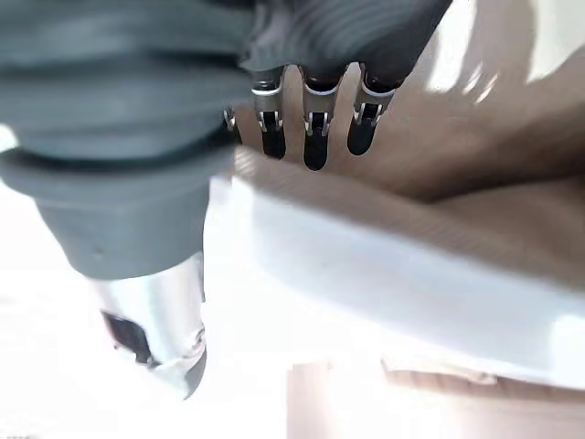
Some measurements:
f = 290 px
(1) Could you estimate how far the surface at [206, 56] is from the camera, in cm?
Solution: about 6.6 centimetres
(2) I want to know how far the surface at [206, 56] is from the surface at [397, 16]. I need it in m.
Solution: about 0.055 metres
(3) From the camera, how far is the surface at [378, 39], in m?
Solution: about 0.086 metres
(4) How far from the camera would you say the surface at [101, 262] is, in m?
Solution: about 0.125 metres
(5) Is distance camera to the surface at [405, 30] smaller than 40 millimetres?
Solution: no
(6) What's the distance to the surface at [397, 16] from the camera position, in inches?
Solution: about 3.2 inches
